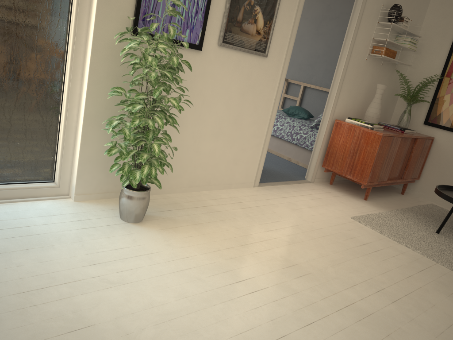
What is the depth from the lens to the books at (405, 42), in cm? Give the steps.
Edges: (396, 41), (417, 43)
Real size across the view: about 24.3 cm
Apparent size = sqrt((417 - 396)^2 + (43 - 41)^2) = 21 px
Focal length: about 390 px
Distance from the camera = focal length * real size / apparent size = 390 * 24.3 / 21 = 451.3 cm
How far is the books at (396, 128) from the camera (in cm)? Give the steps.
Edges: (378, 122), (414, 132)
Real size across the view: about 42.3 cm
Apparent size = sqrt((414 - 378)^2 + (132 - 122)^2) = 37 px
Distance from the camera = focal length * real size / apparent size = 390 * 42.3 / 37 = 445.9 cm
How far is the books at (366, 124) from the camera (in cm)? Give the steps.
Edges: (345, 120), (382, 128)
Real size across the view: about 39.5 cm
Apparent size = sqrt((382 - 345)^2 + (128 - 120)^2) = 38 px
Distance from the camera = focal length * real size / apparent size = 390 * 39.5 / 38 = 405.4 cm
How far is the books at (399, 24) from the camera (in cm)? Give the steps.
Edges: (392, 22), (409, 26)
Real size across the view: about 17.7 cm
Apparent size = sqrt((409 - 392)^2 + (26 - 22)^2) = 17 px
Distance from the camera = focal length * real size / apparent size = 390 * 17.7 / 17 = 406.1 cm
